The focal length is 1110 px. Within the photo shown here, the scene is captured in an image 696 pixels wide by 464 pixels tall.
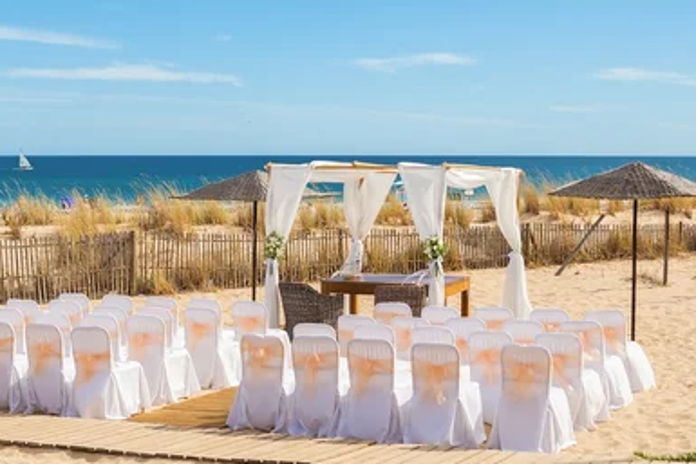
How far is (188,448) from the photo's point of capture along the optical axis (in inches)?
305

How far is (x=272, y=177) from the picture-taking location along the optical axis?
1329cm

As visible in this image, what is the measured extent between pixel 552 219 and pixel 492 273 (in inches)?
283

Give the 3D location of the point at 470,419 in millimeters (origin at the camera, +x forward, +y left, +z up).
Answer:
(8187, -911, -1394)

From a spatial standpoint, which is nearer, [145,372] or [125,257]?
[145,372]

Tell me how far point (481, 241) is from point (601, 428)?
12237mm

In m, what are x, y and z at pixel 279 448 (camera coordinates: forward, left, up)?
(7.78, 0.48, -1.53)

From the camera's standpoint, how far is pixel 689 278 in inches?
763

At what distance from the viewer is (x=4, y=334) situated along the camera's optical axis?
365 inches

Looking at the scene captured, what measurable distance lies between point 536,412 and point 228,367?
3.85 m

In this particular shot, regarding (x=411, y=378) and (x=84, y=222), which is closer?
(x=411, y=378)

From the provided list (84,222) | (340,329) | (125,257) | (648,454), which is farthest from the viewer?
(84,222)

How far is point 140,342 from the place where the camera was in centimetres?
974

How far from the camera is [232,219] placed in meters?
25.1

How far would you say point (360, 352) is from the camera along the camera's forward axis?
8.30m

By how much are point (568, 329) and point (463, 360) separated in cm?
95

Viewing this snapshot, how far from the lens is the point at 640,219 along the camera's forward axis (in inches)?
1131

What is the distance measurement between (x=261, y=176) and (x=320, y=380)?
6.87 metres

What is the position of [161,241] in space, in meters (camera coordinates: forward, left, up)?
(18.34, 3.09, -0.15)

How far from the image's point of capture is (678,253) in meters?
22.5

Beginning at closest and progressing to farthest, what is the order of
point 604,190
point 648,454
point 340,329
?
1. point 648,454
2. point 340,329
3. point 604,190

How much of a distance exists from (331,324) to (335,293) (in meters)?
1.10

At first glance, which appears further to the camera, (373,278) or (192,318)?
(373,278)
